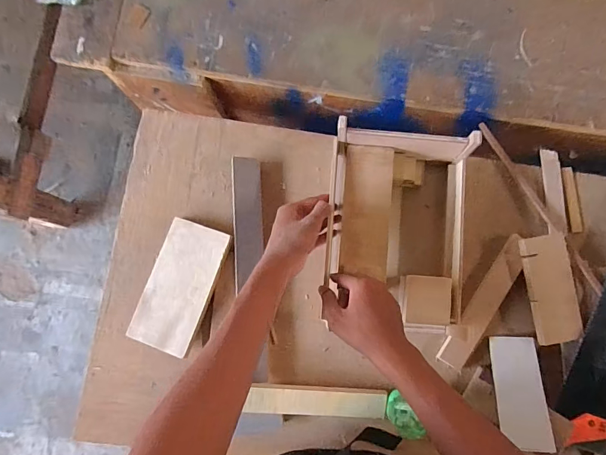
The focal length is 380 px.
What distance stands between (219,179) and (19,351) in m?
1.201

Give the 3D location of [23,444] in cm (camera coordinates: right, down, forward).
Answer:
(-90.7, 72.2, 136.9)

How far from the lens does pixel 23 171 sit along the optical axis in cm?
126.3

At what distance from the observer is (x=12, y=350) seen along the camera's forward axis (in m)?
1.405

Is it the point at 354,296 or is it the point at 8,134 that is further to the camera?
the point at 8,134

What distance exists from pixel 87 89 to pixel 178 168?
105.8cm

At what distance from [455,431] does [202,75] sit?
2.102 feet

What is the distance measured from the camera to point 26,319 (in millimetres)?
1428

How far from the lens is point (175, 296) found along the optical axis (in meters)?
0.609

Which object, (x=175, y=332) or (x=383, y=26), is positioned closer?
(x=175, y=332)

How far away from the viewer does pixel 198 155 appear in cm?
67.0

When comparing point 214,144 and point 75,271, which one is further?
point 75,271

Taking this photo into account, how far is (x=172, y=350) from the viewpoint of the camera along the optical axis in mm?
587

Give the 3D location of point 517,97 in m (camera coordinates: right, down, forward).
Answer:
(0.361, -0.216, 0.615)

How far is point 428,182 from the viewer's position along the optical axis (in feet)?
1.987

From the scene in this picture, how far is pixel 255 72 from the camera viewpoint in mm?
669

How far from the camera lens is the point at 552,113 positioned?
2.006ft

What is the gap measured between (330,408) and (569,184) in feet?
1.769

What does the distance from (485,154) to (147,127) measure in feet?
1.859

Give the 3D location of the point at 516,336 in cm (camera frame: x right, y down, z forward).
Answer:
(34.3, 17.5, 56.6)

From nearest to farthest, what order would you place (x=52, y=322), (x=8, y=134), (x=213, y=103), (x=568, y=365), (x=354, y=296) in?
(x=354, y=296)
(x=568, y=365)
(x=213, y=103)
(x=8, y=134)
(x=52, y=322)

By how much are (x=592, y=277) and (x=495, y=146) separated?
10.37 inches

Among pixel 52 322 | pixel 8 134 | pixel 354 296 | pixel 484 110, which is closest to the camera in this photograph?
pixel 354 296
